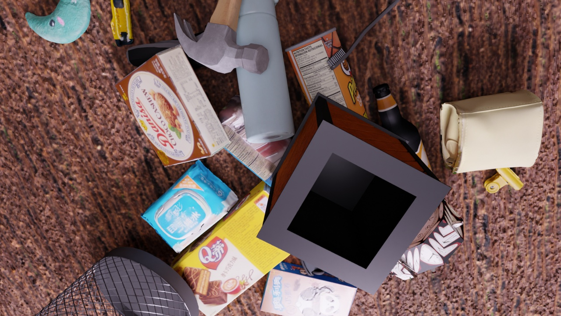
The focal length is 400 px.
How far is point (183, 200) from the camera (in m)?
0.612
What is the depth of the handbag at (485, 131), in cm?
58.2
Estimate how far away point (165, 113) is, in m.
0.545
